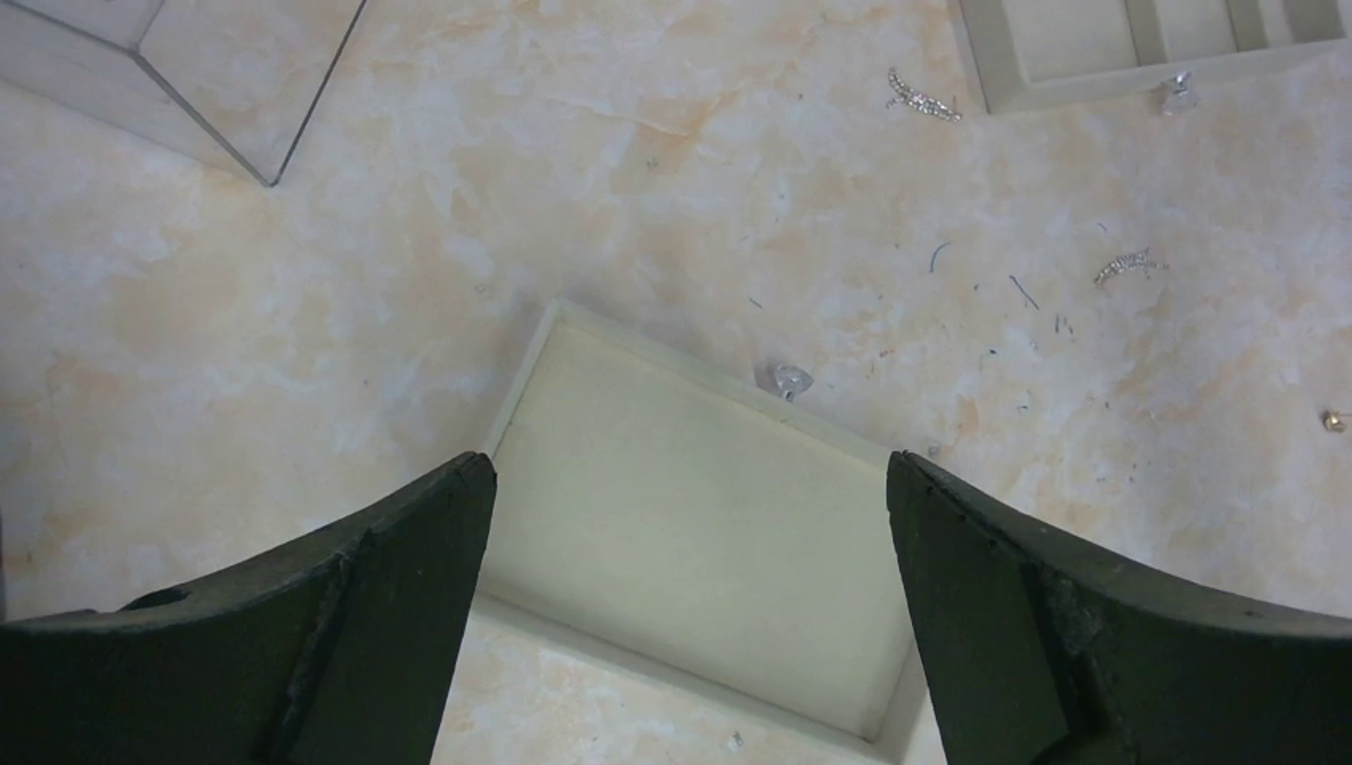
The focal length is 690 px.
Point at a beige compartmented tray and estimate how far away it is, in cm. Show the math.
Position in the image: (692, 557)
Edges: (662, 682), (776, 397)
Size in the image = sqrt((776 - 662)^2 + (682 - 397)^2) = 307 px
True size ≈ 13.8 cm
Distance = focal length * true size / size in the image = 690 * 13.8 / 307 = 31.0 cm
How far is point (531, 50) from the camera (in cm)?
32.1
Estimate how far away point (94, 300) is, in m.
0.28
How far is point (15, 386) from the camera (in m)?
0.27
